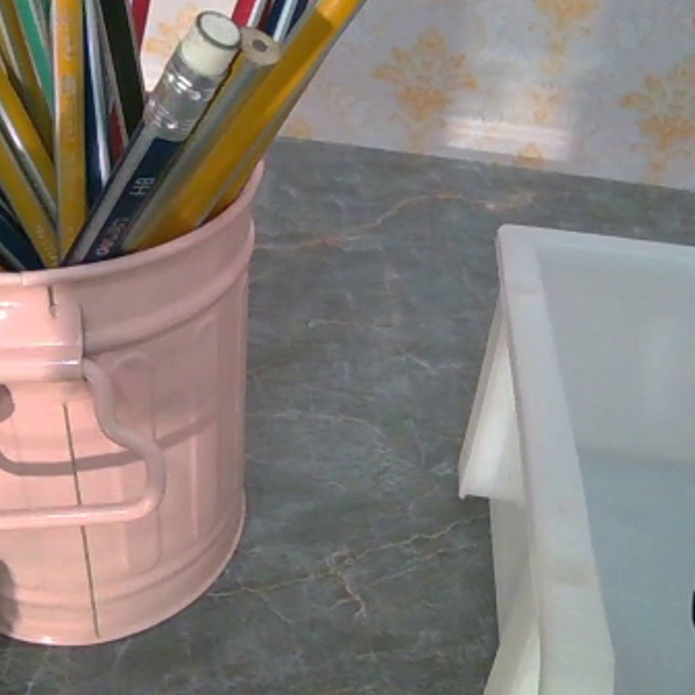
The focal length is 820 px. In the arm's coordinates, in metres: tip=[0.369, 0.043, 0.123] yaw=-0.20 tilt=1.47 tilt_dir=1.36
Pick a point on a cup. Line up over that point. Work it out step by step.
Cup: at (63, 451)
Going straight down, the gripper lands: below the image
Offset right in the image ≈ -0.044 m
Offset up in the image ≈ 0.066 m
Image right, in the arm's axes = (cos(yaw), sin(yaw)) = (cos(-0.20), sin(-0.20)) = (0.980, -0.199)
Image up, in the arm's axes = (-sin(yaw), cos(yaw)) = (0.199, 0.980)
Move = offset right × image right + offset up × image up = -0.044 × (0.980, -0.199) + 0.066 × (0.199, 0.980) = (-0.030, 0.073) m
New position = tip + move = (0.369, 0.043) + (-0.030, 0.073) = (0.339, 0.116) m
Distance to move = √((-0.030)² + 0.073²) = 0.079 m
Lined up before moving (within 0.02 m)? 0.079 ≥ 0.02, so no
